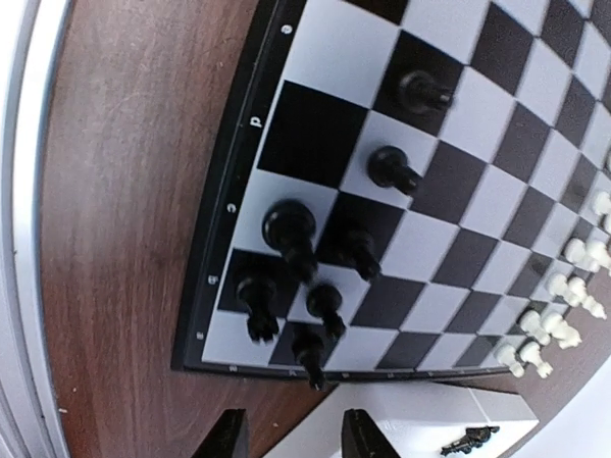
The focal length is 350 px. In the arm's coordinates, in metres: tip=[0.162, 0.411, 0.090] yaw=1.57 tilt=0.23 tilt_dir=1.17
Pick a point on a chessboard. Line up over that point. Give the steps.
Chessboard: pixel (364, 165)
Going straight down, the gripper lands at: (263, 305)
Error right in the image ≈ 0.040 m
Error up in the image ≈ 0.057 m
Image right, in the arm's axes = (cos(yaw), sin(yaw)) = (cos(1.57), sin(1.57)) = (0.001, 1.000)
Image up, in the arm's axes = (-sin(yaw), cos(yaw)) = (-1.000, 0.001)
Move = error right · image right + error up · image up = 0.040 · (0.001, 1.000) + 0.057 · (-1.000, 0.001) = (-0.057, 0.040) m
Target = tip + move = (0.162, 0.411) + (-0.057, 0.040) = (0.105, 0.451) m
Distance to move = √((-0.057)² + 0.040²) = 0.070 m
Lined up to begin with (within 0.02 m)? 0.070 ≥ 0.02, so no
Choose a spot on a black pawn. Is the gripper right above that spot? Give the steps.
Black pawn: pixel (323, 300)
Going straight down, the gripper lands at: (263, 305)
Error right in the image ≈ 0.025 m
Error up in the image ≈ 0.002 m
Image right, in the arm's axes = (cos(yaw), sin(yaw)) = (cos(1.57), sin(1.57)) = (0.001, 1.000)
Image up, in the arm's axes = (-sin(yaw), cos(yaw)) = (-1.000, 0.001)
Move = error right · image right + error up · image up = 0.025 · (0.001, 1.000) + 0.002 · (-1.000, 0.001) = (-0.002, 0.025) m
Target = tip + move = (0.162, 0.411) + (-0.002, 0.025) = (0.160, 0.436) m
Distance to move = √((-0.002)² + 0.025²) = 0.025 m
Lined up (within 0.02 m)? 0.025 ≥ 0.02, so no
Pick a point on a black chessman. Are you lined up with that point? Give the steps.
Black chessman: pixel (308, 344)
Going straight down, the gripper lands at: (263, 305)
Error right in the image ≈ 0.020 m
Error up in the image ≈ -0.028 m
Image right, in the arm's axes = (cos(yaw), sin(yaw)) = (cos(1.57), sin(1.57)) = (0.001, 1.000)
Image up, in the arm's axes = (-sin(yaw), cos(yaw)) = (-1.000, 0.001)
Move = error right · image right + error up · image up = 0.020 · (0.001, 1.000) + (-0.028) · (-1.000, 0.001) = (0.028, 0.020) m
Target = tip + move = (0.162, 0.411) + (0.028, 0.020) = (0.190, 0.431) m
Distance to move = √(0.028² + 0.020²) = 0.034 m
Lined up (within 0.02 m)? 0.034 ≥ 0.02, so no
